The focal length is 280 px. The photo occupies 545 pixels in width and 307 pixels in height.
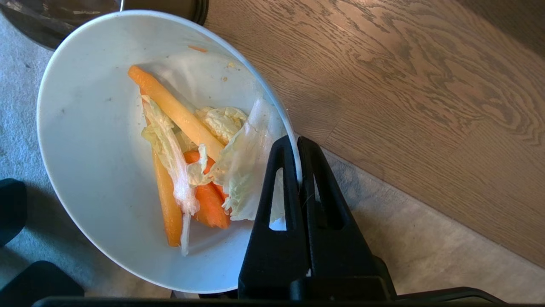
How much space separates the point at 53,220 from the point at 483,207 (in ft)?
4.547

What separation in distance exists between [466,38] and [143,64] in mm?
710

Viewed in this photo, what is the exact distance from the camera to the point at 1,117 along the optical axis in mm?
785

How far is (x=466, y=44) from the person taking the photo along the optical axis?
60.5cm

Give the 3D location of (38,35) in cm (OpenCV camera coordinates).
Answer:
(-33.5, -17.0, 38.5)

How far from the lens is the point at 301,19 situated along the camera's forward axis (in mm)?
612

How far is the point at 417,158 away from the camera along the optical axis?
734 millimetres

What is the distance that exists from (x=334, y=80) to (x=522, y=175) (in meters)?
0.576

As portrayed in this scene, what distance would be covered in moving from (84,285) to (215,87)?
129.6 cm

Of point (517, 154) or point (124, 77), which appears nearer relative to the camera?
point (124, 77)

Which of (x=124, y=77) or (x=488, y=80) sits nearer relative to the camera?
(x=124, y=77)

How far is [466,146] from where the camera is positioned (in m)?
0.710

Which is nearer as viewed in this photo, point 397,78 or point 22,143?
point 397,78

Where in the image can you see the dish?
(94, 140)

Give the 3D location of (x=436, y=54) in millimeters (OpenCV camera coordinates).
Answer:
(369, -229, 619)

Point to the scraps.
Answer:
(187,170)

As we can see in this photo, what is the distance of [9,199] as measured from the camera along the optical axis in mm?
835

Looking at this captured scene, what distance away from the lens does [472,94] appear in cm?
65.1

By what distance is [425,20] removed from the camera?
591mm
